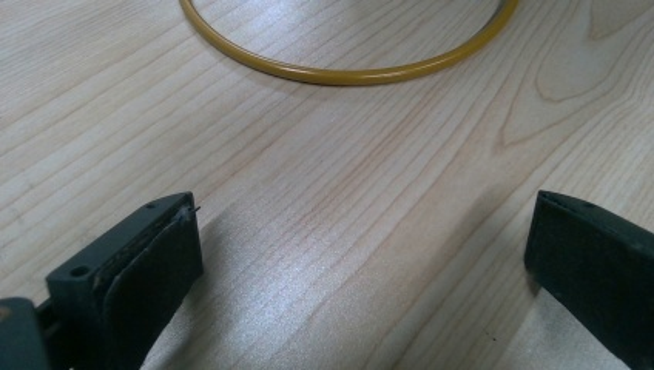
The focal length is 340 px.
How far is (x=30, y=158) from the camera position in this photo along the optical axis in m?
0.116

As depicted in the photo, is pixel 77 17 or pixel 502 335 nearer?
pixel 502 335

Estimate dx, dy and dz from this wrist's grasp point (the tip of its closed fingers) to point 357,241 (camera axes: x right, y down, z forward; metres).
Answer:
(-0.001, 0.009, -0.012)

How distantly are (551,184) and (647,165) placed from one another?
0.034 metres

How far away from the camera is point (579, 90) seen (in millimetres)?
125

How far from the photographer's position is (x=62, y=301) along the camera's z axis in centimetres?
5.3

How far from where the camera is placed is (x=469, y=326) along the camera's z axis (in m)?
0.090

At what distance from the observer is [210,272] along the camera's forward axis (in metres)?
0.098

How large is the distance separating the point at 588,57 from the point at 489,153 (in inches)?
2.56

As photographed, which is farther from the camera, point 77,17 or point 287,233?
point 77,17

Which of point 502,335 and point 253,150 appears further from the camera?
point 253,150

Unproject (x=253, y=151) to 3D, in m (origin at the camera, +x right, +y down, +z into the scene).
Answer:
(-0.025, -0.012, 0.116)

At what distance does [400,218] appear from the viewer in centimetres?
10.4

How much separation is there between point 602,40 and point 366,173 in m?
0.116

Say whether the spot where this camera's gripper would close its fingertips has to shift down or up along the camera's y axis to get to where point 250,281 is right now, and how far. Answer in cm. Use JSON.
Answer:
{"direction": "down", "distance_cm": 2.0}

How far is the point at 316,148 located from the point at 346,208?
24mm

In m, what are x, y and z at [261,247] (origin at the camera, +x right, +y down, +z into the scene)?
(-0.020, 0.019, 0.101)

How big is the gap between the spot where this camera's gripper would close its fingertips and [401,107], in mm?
41

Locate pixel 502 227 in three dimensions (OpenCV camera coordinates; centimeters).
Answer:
(5.3, 1.3, 10.2)

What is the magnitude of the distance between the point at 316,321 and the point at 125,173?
8.0 cm

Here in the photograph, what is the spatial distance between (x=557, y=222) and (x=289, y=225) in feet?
0.228

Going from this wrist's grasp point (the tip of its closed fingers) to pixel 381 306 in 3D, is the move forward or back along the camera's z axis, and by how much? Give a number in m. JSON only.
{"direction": "back", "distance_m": 0.021}

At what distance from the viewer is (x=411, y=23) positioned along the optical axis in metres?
0.142

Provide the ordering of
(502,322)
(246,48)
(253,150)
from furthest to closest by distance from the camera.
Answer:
(246,48) > (253,150) > (502,322)

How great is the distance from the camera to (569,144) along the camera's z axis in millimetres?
114

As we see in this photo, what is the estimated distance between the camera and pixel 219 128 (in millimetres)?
120

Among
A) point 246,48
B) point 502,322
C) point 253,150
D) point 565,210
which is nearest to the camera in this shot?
point 565,210
